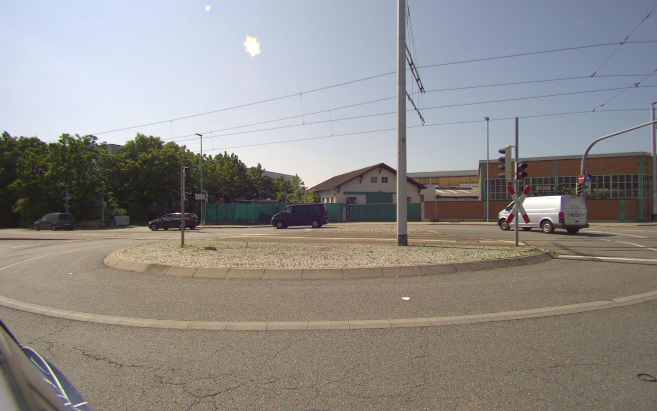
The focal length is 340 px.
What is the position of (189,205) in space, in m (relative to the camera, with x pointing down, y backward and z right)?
(0.22, -54.65, -21.38)

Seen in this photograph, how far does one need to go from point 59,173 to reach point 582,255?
157ft

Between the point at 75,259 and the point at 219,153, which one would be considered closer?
the point at 75,259

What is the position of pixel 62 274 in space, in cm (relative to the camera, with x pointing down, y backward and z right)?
(151, -758, -578)

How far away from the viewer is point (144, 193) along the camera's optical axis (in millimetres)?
43974

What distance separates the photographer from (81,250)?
42.7 feet

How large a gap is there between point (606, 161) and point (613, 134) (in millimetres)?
7523

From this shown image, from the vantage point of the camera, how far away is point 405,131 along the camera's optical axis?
39.1 ft

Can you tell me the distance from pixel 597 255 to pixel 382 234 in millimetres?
10896

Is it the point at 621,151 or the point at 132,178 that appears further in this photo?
the point at 132,178

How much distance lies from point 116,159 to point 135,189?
439cm

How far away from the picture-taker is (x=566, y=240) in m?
14.3

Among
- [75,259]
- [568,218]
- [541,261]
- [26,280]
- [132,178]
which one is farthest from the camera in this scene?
[132,178]

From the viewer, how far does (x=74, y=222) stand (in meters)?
35.0

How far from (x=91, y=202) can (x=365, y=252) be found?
141 feet

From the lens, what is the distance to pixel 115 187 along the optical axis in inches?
1804

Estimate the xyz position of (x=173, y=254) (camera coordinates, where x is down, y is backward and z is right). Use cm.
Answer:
(133, -926, -406)

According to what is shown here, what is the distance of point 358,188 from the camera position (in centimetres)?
4677

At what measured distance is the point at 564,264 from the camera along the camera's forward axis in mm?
7485

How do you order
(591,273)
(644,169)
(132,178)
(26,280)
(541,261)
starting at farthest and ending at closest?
(132,178), (644,169), (541,261), (26,280), (591,273)

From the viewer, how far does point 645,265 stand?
743 centimetres

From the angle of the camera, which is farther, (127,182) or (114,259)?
(127,182)

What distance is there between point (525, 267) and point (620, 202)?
28.1 m
